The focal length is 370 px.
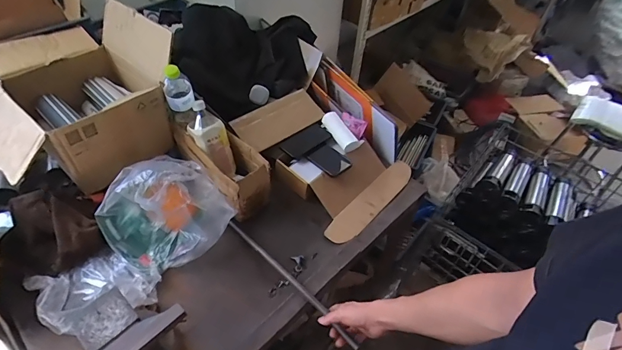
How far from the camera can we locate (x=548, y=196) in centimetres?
138.5

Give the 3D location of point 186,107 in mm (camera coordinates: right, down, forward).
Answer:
(-306, -166, 904)

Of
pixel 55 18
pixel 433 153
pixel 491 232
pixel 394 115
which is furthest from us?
pixel 433 153

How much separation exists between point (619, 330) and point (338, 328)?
595mm

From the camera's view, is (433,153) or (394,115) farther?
(433,153)

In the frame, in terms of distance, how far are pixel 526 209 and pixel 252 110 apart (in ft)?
3.015

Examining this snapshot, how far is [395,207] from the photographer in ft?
3.337

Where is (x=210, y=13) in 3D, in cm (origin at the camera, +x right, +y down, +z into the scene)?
(-30.9, -49.5, 113.0)

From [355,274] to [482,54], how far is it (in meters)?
1.941

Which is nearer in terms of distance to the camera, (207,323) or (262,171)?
(207,323)

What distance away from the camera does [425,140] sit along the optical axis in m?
2.311

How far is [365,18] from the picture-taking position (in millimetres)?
2026

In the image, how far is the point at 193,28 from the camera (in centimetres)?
108.7

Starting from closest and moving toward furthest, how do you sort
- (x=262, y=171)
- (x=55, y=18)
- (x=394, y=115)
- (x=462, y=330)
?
1. (x=462, y=330)
2. (x=262, y=171)
3. (x=55, y=18)
4. (x=394, y=115)

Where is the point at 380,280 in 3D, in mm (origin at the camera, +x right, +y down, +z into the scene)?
(297, 449, 1566)

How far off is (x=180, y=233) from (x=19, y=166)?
0.351m

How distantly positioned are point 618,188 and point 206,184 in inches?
56.62

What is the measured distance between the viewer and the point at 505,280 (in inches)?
18.25

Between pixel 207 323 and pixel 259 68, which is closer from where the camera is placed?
pixel 207 323

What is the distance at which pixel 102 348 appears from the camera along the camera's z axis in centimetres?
61.0

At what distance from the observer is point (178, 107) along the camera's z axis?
2.963 ft

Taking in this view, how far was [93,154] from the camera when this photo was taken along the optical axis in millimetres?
849

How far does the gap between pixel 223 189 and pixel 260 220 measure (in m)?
0.126
